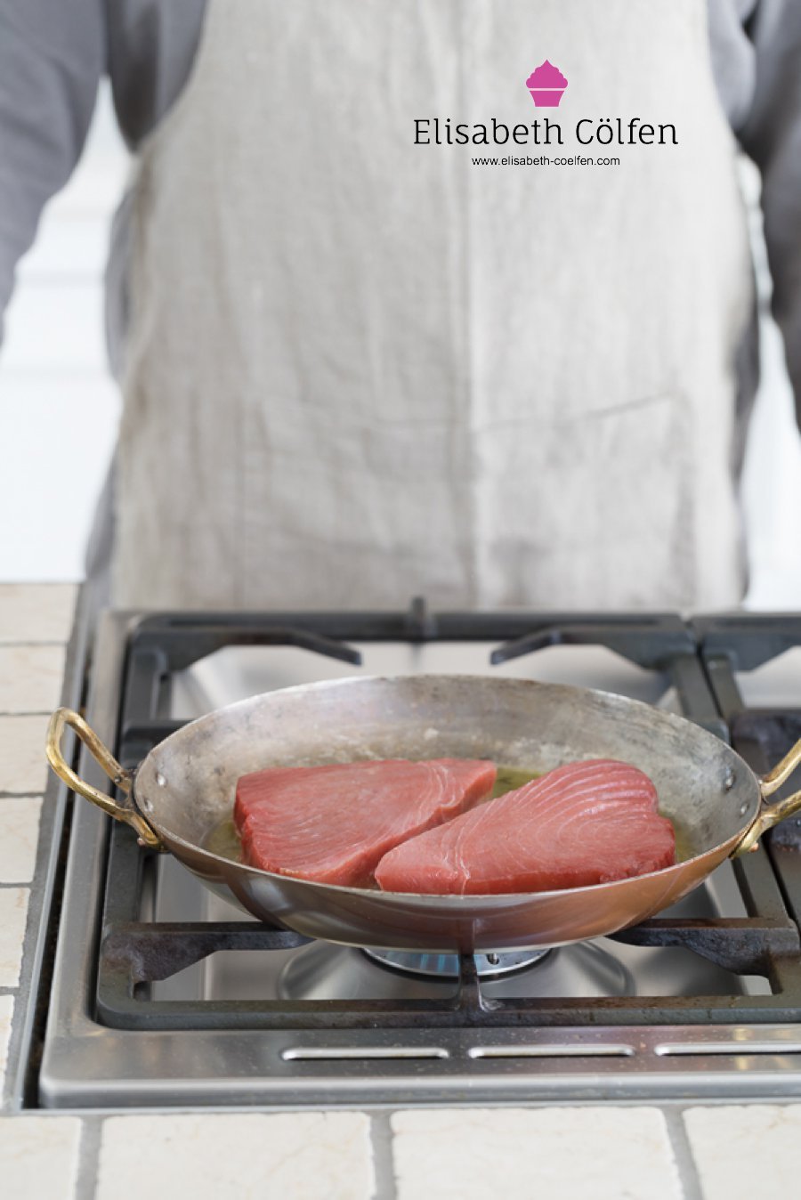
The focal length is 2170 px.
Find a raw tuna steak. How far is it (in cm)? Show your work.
Location: (541, 838)
Opposite edges: (376, 874), (656, 811)
Apparent span = sqrt((656 - 376)**2 + (874 - 811)**2) = 287 px
Actual span ~ 12.7 cm
Depth = focal length * actual span / apparent span = 2170 * 12.7 / 287 = 96.0 cm
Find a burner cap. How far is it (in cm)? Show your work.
Location: (451, 961)
Opposite edges: (367, 957), (547, 952)
Apparent span = sqrt((547 - 367)**2 + (957 - 952)**2) = 180 px
Actual span ~ 8.1 cm
Depth = focal length * actual span / apparent span = 2170 * 8.1 / 180 = 97.7 cm
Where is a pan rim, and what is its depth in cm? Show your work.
Location: (449, 897)
Opposite edges: (132, 792), (756, 787)
Apparent span = sqrt((756 - 132)**2 + (792 - 787)**2) = 624 px
Actual span ~ 26.6 cm
Depth = focal length * actual span / apparent span = 2170 * 26.6 / 624 = 92.5 cm
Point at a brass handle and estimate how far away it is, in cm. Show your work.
Location: (102, 762)
Opposite edges: (51, 717), (155, 847)
Apparent span = sqrt((155 - 51)**2 + (847 - 717)**2) = 166 px
Actual span ~ 7.3 cm
Depth = focal length * actual span / apparent span = 2170 * 7.3 / 166 = 95.4 cm
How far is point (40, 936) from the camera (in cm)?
94.5
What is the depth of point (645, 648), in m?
1.24
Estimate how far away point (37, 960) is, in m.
0.93
